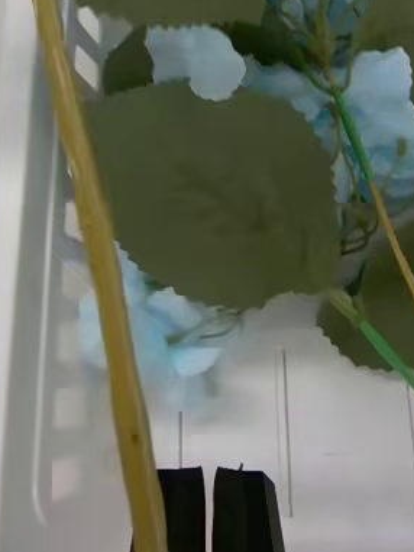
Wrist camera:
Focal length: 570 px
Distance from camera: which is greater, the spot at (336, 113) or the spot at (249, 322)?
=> the spot at (249, 322)
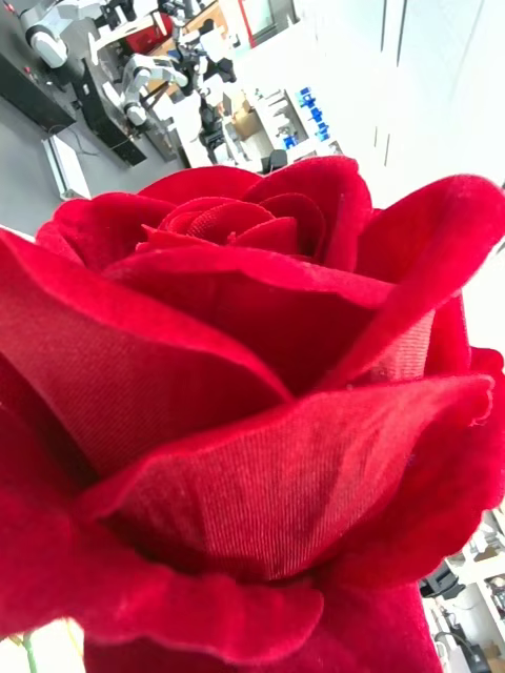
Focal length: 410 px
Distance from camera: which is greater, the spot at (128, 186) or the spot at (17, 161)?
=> the spot at (128, 186)
